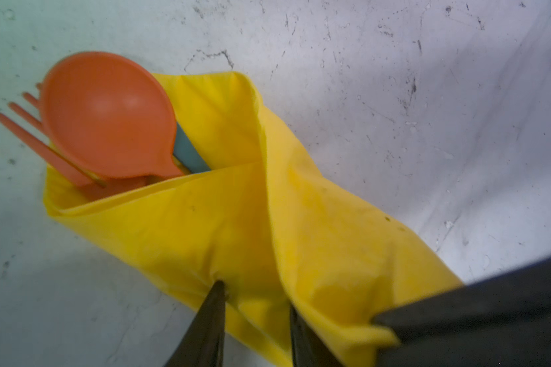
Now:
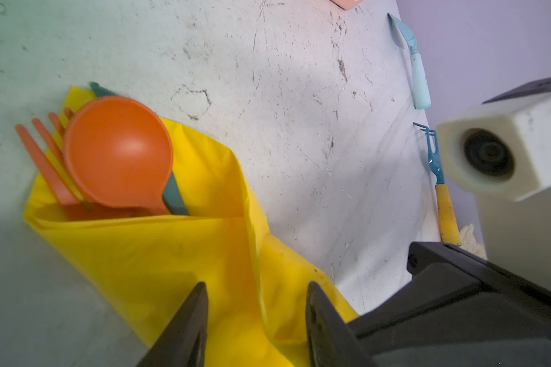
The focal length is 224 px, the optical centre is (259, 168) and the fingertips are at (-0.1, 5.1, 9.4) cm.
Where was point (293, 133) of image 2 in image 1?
[351, 83]
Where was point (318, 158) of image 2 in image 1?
[392, 110]
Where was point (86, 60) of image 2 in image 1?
[91, 46]
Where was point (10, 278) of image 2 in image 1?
[47, 268]
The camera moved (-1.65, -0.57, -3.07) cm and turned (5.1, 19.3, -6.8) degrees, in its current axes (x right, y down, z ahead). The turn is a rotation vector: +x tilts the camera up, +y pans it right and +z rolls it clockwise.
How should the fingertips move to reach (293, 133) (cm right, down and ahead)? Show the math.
Match in image 1: (351, 83)
Lens distortion: small
Corrected for the turn = (351, 83) rotated by (-5.1, -19.3, 6.8) degrees = (277, 117)
Disparity in x = 277 − 293 = -16 px
Pixels from centre = 277 − 259 = 18 px
Depth = (focal length × move right − pixels from centre × move ahead) ÷ disparity = (224 × (-1.65) − 18 × (-3.07)) ÷ (-16) = (-369.6 − (-55.26)) ÷ (-16) = -314.34 ÷ (-16) = 19.6 cm
Right of the camera ≈ 3.0 cm
Down from the camera ≈ -2.9 cm
From the fingertips = (right, down, depth) − fingertips = (3.0, -2.9, 19.6) − (-0.1, 5.1, 9.4) = (3.1, -8.0, 10.2) cm
If I closed now, would that point be between the fingertips? no
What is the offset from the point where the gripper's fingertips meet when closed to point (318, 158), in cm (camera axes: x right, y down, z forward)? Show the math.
Match in image 1: (392, 110)
Lens distortion: small
Corrected for the turn = (392, 110) rotated by (-5.1, -19.3, 6.8) degrees = (307, 147)
Disparity in x = 307 − 318 = -11 px
Pixels from centre = 307 − 259 = 48 px
Depth = (focal length × move right − pixels from centre × move ahead) ÷ disparity = (224 × (-1.65) − 48 × (-3.07)) ÷ (-11) = (-369.6 − (-147.36)) ÷ (-11) = -222.24 ÷ (-11) = 20.2 cm
Right of the camera = (x − centre x) × depth ÷ focal length = (318 − 259) × 20.2 ÷ 224 = 5.3 cm
Down from the camera = (y − centre y) × depth ÷ focal length = (158 − 168) × 20.2 ÷ 224 = -0.9 cm
From the fingertips = (right, down, depth) − fingertips = (5.3, -0.9, 20.2) − (-0.1, 5.1, 9.4) = (5.4, -6.0, 10.8) cm
If I closed now, would that point be between the fingertips? no
